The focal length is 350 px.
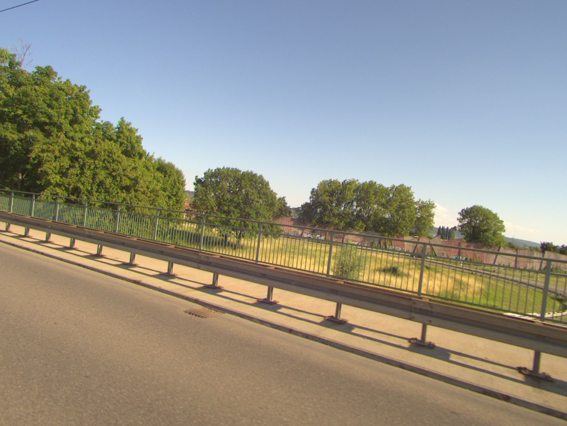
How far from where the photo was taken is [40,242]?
33.6 feet

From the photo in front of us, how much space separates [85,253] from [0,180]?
28.2 metres

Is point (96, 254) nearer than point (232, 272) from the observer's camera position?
No

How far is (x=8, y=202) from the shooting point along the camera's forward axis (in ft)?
62.1

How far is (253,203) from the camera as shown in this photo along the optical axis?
207 feet

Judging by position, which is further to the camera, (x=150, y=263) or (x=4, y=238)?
(x=4, y=238)

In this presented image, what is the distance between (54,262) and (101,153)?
1631 cm

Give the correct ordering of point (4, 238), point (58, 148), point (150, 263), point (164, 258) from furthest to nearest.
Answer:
point (58, 148), point (4, 238), point (150, 263), point (164, 258)

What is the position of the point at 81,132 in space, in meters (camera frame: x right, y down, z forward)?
(-14.80, -5.62, 25.27)

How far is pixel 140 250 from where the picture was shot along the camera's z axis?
7.75 meters

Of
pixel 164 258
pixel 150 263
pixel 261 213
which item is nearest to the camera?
pixel 164 258

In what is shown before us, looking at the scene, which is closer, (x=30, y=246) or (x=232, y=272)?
(x=232, y=272)

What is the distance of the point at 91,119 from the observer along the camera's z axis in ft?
94.8

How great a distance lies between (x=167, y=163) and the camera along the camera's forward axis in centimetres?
6186

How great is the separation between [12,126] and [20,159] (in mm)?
2793

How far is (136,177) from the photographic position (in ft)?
75.9

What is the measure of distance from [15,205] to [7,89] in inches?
396

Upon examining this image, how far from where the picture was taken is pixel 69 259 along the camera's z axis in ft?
27.0

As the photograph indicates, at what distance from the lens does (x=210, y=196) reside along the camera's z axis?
62.9m

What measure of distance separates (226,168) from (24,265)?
62.7 m

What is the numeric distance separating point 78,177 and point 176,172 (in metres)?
40.4

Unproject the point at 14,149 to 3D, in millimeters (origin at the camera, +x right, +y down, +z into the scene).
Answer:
(-19590, -4385, 25106)

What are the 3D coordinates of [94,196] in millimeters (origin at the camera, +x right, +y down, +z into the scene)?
(-12122, -982, 21958)
